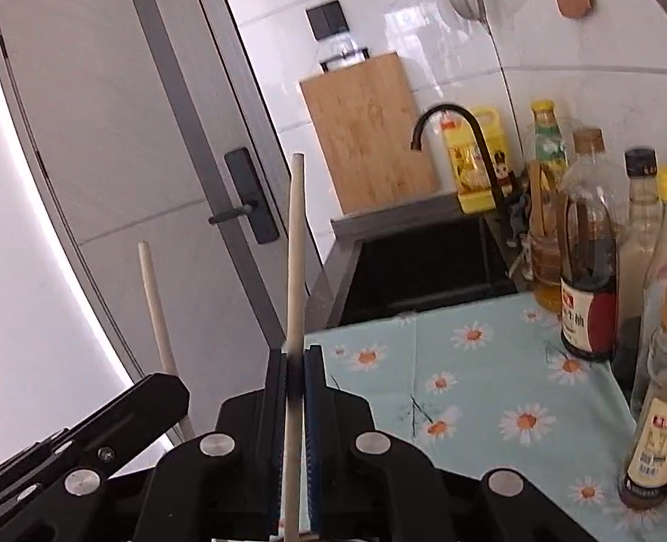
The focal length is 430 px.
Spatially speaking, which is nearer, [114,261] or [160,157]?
[160,157]

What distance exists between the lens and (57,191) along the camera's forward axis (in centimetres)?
126.7

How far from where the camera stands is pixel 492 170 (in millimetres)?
872

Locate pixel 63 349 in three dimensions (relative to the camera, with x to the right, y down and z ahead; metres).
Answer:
(-0.979, 0.298, 1.333)

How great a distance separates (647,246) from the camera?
30.9cm

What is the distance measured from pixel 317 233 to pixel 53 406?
3.649ft

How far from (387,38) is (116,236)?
3.450 feet

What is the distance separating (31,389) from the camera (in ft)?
3.81

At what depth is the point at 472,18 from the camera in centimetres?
77.3

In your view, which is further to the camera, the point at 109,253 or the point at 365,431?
the point at 109,253

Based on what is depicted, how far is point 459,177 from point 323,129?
0.35m

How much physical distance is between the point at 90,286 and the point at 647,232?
1625 millimetres

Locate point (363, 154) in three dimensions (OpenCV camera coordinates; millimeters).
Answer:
(78, -287, 1036)

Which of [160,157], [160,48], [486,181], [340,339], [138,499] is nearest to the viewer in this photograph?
[138,499]

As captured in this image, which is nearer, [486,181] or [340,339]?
[340,339]

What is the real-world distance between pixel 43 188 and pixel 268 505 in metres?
1.61

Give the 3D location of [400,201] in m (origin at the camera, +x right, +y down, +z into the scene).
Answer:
(0.171, -0.175, 1.073)

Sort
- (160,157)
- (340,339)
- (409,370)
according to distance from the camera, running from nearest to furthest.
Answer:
(409,370) < (340,339) < (160,157)

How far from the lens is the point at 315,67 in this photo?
0.98 m

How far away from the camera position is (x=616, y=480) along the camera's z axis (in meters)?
0.29

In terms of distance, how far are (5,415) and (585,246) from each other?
1547mm

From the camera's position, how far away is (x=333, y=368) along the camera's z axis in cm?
60.9

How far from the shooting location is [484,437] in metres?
0.41
